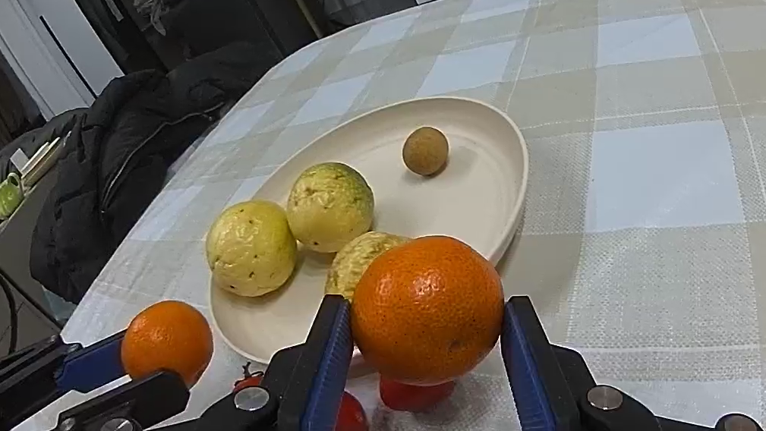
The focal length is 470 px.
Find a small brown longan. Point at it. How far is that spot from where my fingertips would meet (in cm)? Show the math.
Where the fingertips would meet: pixel (429, 325), depth ≈ 12.9 cm
Small brown longan: pixel (427, 149), depth ≈ 27.2 cm
Ahead = object depth - fingertip depth = 27.2 - 12.9 = 14.3 cm
Right of the fingertips ≈ 0.0 cm
Down from the fingertips ≈ -6.4 cm
Straight-line distance = √(ahead² + right² + down²) = √(14.3² + 0.0² + (-6.4)²) = 15.7 cm
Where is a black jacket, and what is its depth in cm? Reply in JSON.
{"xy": [144, 119], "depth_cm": 76.8}
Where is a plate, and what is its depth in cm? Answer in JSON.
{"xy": [473, 201], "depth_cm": 24.9}
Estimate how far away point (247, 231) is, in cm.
23.8
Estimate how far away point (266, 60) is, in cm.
105.2
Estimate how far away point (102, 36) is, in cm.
237.0
